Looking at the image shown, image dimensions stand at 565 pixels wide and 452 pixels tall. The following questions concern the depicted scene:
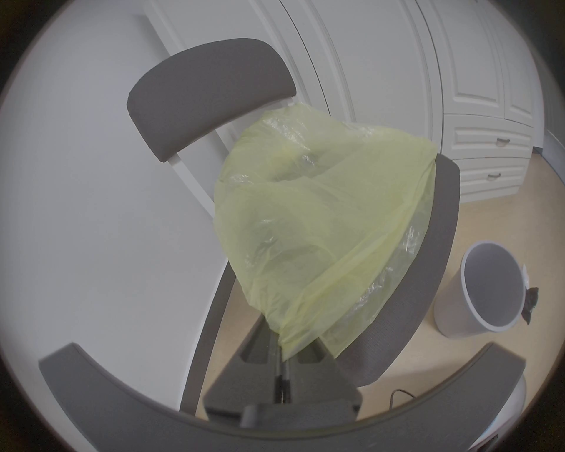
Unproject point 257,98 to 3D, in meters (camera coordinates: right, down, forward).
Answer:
(-0.057, -0.291, 0.281)

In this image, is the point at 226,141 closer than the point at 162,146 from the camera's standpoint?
No

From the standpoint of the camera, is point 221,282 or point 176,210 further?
point 221,282

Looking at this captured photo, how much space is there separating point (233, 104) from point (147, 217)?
18.24 inches

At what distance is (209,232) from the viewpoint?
0.678 metres

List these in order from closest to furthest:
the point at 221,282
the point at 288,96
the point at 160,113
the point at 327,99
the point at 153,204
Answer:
the point at 160,113 < the point at 288,96 < the point at 327,99 < the point at 153,204 < the point at 221,282

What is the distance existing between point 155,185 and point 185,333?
58.3 cm

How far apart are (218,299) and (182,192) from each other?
1.656 feet

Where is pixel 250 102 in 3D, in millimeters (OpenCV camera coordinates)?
(-72, -277, 276)

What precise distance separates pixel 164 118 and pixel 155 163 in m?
0.372

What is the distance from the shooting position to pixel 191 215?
0.601m

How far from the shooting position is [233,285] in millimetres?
751

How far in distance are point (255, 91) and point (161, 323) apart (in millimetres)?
755

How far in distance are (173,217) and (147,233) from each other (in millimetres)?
123

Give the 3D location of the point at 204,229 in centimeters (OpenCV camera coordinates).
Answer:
(-35.7, 1.0, 65.3)

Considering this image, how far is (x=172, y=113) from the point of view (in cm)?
20.7

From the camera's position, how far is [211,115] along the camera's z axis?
0.248 metres

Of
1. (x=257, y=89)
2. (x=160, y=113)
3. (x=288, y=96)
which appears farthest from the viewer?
(x=288, y=96)

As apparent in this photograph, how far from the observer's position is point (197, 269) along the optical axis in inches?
23.14

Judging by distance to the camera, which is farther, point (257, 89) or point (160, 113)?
point (257, 89)

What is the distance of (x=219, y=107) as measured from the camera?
249 mm

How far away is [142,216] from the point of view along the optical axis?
0.409 meters

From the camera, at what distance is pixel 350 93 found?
33.4cm
